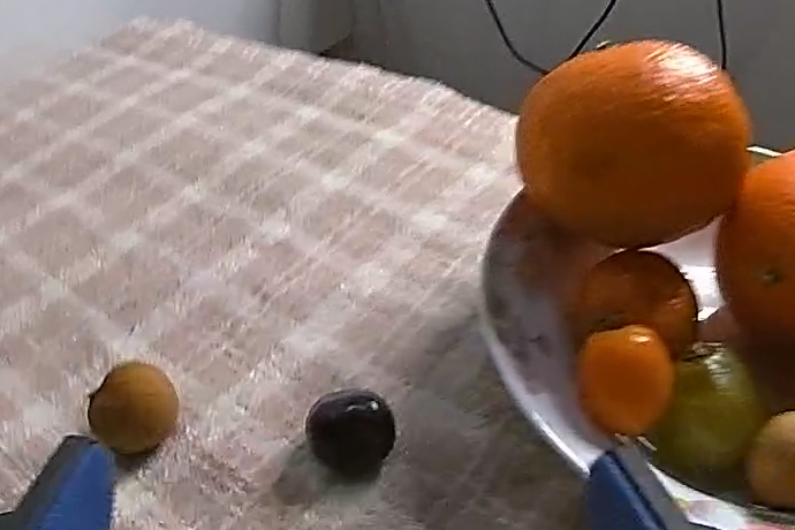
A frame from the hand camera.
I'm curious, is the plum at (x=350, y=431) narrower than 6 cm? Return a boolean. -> True
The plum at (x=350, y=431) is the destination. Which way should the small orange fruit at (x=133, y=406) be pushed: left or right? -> Right.
